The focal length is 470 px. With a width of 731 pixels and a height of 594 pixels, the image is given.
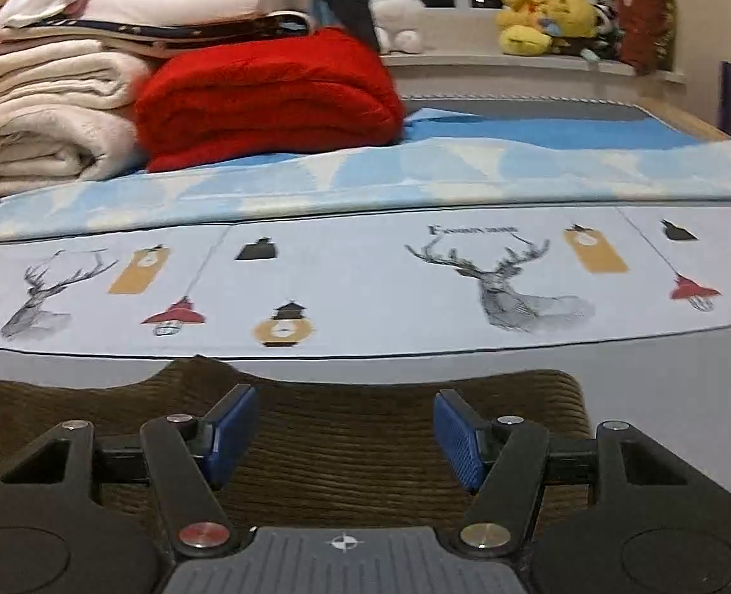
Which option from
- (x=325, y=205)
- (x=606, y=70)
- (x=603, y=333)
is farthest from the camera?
(x=606, y=70)

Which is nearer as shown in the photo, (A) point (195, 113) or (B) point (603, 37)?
(A) point (195, 113)

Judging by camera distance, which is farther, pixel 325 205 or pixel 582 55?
pixel 582 55

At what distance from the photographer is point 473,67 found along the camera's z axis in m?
1.29

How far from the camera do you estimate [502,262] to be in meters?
0.56

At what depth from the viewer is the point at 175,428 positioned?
89mm

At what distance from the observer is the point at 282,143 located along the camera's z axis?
3.083ft

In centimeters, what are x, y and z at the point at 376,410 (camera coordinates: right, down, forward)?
(0.8, 7.5, 30.9)

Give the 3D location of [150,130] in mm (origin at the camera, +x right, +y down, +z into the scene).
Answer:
(-465, -359, 911)

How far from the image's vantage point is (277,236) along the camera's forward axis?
66.7 cm

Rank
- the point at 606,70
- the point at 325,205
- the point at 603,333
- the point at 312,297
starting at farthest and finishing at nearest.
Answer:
the point at 606,70 → the point at 325,205 → the point at 312,297 → the point at 603,333

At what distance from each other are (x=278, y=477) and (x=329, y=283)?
1.000ft

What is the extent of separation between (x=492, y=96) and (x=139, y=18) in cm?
100.7

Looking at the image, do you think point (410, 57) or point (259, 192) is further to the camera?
point (410, 57)

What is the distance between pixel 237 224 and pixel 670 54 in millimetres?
1419

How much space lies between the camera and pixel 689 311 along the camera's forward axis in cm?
44.5

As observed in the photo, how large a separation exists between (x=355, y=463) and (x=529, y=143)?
2.840ft

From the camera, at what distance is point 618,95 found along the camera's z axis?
4.147 feet

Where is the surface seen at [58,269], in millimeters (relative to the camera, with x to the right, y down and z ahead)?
(-479, -40, 633)

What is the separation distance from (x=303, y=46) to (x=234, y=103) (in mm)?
187

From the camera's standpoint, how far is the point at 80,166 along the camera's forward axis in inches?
36.57

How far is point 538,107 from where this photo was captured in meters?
1.21

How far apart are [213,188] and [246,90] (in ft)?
0.70
